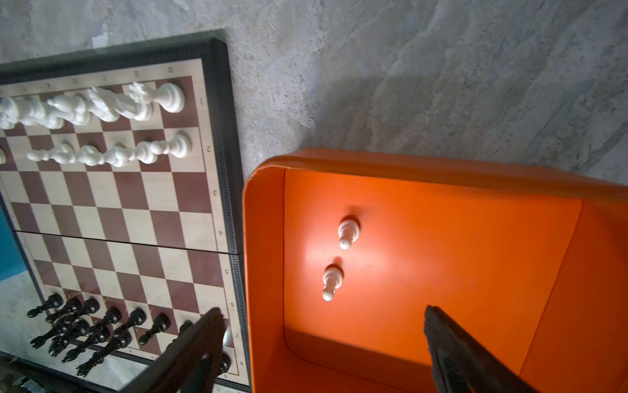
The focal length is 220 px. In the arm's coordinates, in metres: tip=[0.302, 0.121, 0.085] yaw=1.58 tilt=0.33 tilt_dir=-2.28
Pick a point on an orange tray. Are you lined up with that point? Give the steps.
Orange tray: pixel (265, 238)
Spot straight below the gripper: (345, 239)
Gap right in the image ~ -0.048 m
Gap up in the image ~ 0.010 m
Image right, in the arm's axes = (cos(yaw), sin(yaw)) = (cos(1.58), sin(1.58)) = (-0.009, 1.000)
Image up, in the arm's axes = (-sin(yaw), cos(yaw)) = (-1.000, -0.009)
Move = gap right * image right + gap up * image up = -0.048 * (-0.009, 1.000) + 0.010 * (-1.000, -0.009) = (-0.010, -0.048) m
Target = tip + move = (0.302, 0.121) + (-0.010, -0.048) = (0.292, 0.073) m
Distance to move = sqrt((-0.010)**2 + (-0.048)**2) = 0.049 m
Lined up (within 0.02 m)? 0.049 >= 0.02, so no
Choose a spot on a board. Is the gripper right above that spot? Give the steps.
Board: pixel (135, 204)
Spot straight below the gripper: (345, 239)
Gap right in the image ~ -0.181 m
Gap up in the image ~ 0.018 m
Image right, in the arm's axes = (cos(yaw), sin(yaw)) = (cos(1.58), sin(1.58)) = (-0.009, 1.000)
Image up, in the arm's axes = (-sin(yaw), cos(yaw)) = (-1.000, -0.009)
Move = gap right * image right + gap up * image up = -0.181 * (-0.009, 1.000) + 0.018 * (-1.000, -0.009) = (-0.016, -0.181) m
Target = tip + move = (0.302, 0.121) + (-0.016, -0.181) = (0.286, -0.060) m
Distance to move = sqrt((-0.016)**2 + (-0.181)**2) = 0.182 m
Lined up (within 0.02 m)? 0.182 >= 0.02, so no
